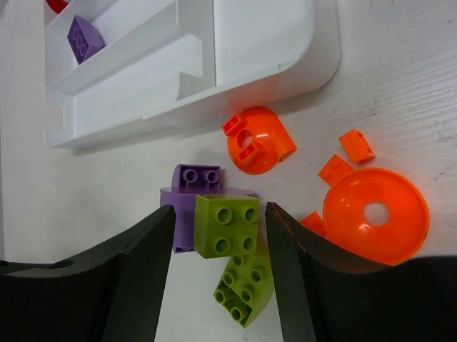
Depth from the camera, the white plastic tray @ (181, 63) as reference: is the lego @ (226, 226) closer or farther? -> closer
Is the gripper opening of 18 mm too narrow to fit around the lego @ (226, 226)? -> yes
To land on the lego @ (226, 226), should the white plastic tray @ (181, 63) move up or down on screen? -> down
